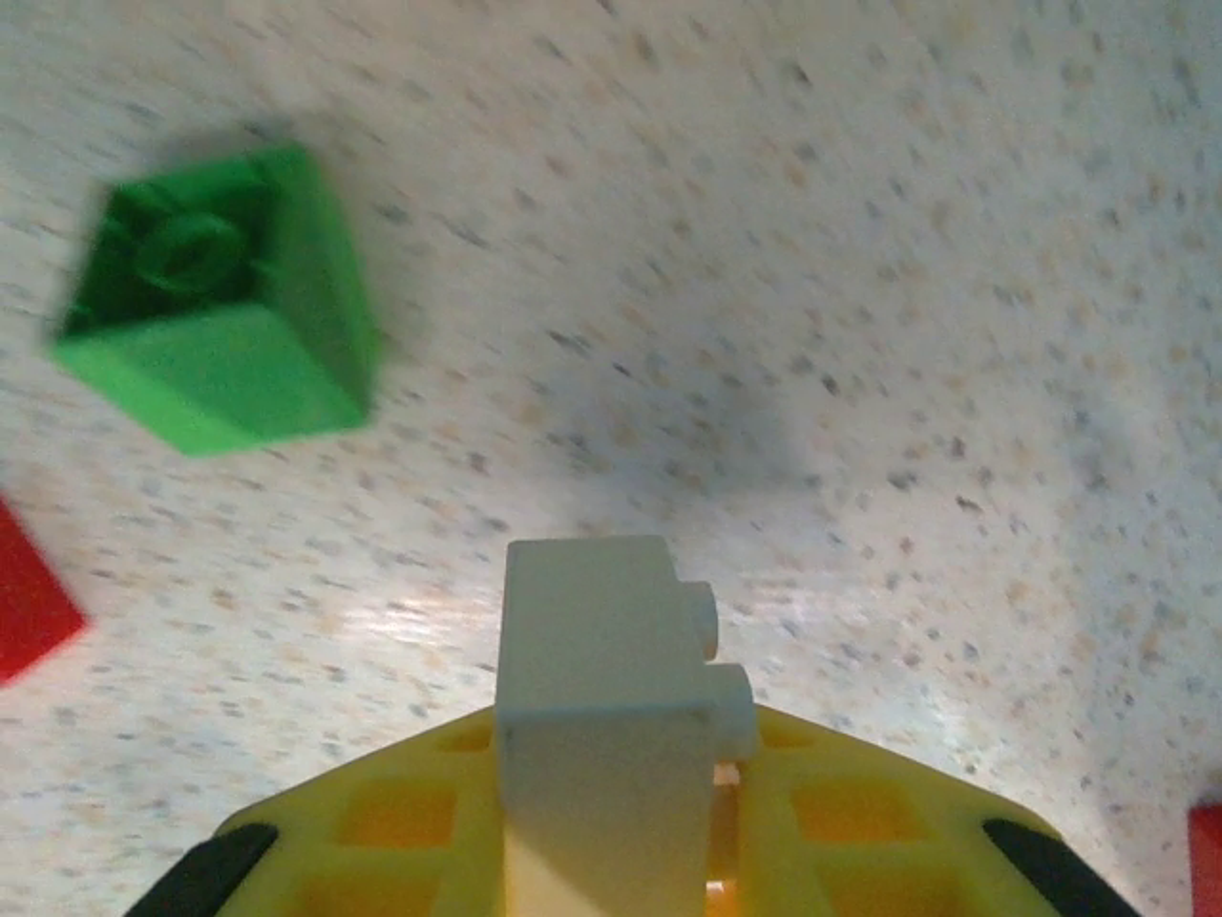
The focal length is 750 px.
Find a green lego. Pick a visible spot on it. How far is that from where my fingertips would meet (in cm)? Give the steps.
Where the fingertips would meet: at (624, 743), depth ≈ 9.3 cm
Green lego: at (220, 308), depth ≈ 9.1 cm
Ahead = object depth - fingertip depth = 9.1 - 9.3 = -0.2 cm
Right of the fingertips ≈ -5.0 cm
Down from the fingertips ≈ -5.4 cm
Total distance = √(ahead² + right² + down²) = √((-0.2)² + (-5.0)² + (-5.4)²) = 7.4 cm
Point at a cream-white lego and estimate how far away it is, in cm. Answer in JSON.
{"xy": [602, 669], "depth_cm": 6.7}
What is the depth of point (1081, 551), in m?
0.127
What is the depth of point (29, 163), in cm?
11.6
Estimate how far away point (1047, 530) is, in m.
0.126
